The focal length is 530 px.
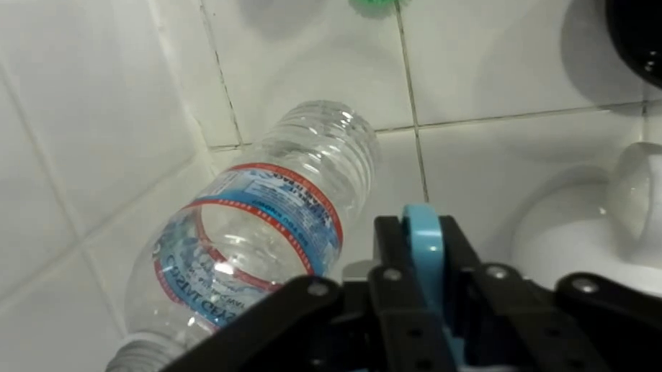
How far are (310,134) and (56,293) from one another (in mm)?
137

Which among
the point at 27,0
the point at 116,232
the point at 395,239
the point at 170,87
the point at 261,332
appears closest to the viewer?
the point at 261,332

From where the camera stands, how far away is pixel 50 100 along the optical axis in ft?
0.80

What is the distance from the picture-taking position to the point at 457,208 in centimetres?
31.2

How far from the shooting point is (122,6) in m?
0.29

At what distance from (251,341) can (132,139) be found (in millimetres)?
217

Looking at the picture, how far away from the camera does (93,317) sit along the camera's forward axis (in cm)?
25.7

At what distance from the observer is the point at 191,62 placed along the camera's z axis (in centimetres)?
32.2

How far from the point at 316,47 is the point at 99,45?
0.12 meters

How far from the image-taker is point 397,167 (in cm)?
31.2

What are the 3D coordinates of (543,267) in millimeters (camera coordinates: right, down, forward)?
(99, 38, 248)

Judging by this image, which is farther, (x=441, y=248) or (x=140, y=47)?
(x=140, y=47)

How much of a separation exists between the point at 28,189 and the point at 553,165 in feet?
0.85

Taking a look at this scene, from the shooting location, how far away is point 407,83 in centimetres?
28.9

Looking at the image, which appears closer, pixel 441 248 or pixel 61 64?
pixel 441 248

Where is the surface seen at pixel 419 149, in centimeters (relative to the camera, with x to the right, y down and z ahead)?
(5.1, -2.1, 30.3)

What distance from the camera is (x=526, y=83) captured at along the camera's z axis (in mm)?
271

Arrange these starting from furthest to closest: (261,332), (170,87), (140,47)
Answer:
1. (170,87)
2. (140,47)
3. (261,332)

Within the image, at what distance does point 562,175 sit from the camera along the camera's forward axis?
28.6cm

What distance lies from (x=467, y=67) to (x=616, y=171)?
0.09 meters

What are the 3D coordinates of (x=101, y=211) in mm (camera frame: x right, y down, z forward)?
(-116, 13, 265)

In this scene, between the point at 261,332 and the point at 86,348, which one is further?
the point at 86,348

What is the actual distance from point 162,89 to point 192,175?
0.06 m
